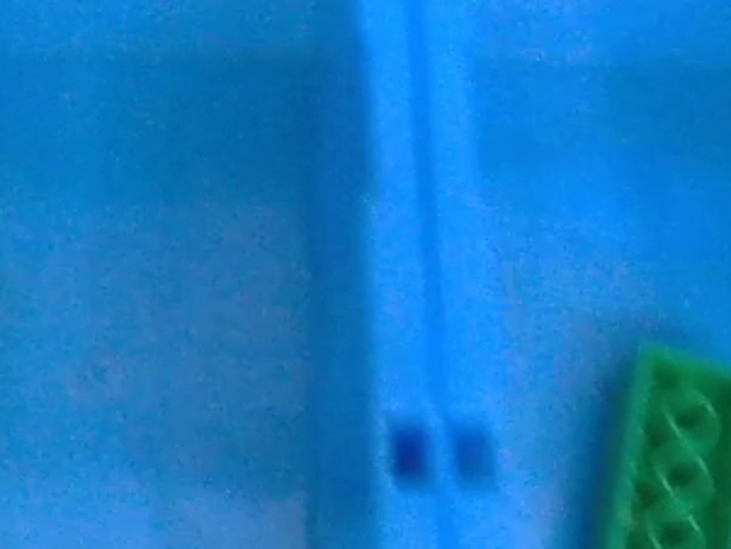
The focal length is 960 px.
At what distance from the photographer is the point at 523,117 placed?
0.315 m

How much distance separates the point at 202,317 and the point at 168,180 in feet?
0.152

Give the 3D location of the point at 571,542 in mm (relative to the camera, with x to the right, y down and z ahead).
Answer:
(56, 74, 265)

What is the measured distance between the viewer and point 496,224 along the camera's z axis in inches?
11.83

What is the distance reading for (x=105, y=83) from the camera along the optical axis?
0.985 ft

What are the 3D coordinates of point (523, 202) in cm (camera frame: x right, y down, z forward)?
(4.8, -2.2, 30.5)

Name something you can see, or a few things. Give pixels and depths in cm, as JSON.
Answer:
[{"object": "green brick", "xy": [676, 479], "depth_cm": 25.8}, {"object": "blue tray", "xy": [401, 127], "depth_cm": 18.4}]

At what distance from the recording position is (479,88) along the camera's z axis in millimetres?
317

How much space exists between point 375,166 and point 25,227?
0.480ft

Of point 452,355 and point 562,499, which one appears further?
point 562,499

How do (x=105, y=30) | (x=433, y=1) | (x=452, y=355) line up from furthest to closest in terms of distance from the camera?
(x=105, y=30) > (x=433, y=1) > (x=452, y=355)

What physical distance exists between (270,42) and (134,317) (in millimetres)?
94

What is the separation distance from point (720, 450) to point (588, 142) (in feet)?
0.349

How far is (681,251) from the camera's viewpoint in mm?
305

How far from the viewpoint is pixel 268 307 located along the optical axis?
11.09 inches

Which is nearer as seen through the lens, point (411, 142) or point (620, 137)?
point (411, 142)

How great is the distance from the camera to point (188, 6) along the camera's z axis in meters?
0.278

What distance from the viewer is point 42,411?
261 mm
